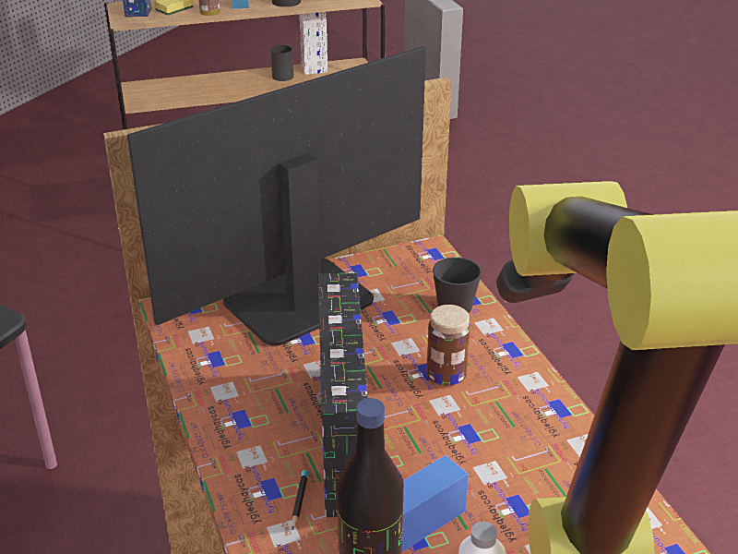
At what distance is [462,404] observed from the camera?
1555 millimetres

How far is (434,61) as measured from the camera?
4.14 meters

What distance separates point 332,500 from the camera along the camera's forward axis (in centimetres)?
135.3

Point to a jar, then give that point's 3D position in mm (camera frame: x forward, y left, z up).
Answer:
(447, 344), at (1538, -118, -101)

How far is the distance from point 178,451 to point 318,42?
1681 millimetres

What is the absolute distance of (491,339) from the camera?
5.534 feet

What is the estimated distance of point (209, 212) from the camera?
5.116 feet

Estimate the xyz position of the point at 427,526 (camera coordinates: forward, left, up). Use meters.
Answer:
(1.335, -0.076, -0.323)

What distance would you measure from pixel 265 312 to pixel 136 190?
359mm

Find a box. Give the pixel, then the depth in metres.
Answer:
(339,375), 1.323 metres

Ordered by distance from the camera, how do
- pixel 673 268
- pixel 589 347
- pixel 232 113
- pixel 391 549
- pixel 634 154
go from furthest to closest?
pixel 634 154
pixel 589 347
pixel 232 113
pixel 391 549
pixel 673 268

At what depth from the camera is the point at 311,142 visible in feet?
5.31

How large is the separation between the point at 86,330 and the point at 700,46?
10.754 ft

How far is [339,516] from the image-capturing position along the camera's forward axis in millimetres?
1177

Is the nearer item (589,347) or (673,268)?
(673,268)

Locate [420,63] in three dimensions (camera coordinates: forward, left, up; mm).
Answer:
(1682, -84, 349)

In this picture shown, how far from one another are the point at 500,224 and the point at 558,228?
8.081 ft

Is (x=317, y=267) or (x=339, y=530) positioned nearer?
(x=339, y=530)

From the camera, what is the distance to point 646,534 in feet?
3.79
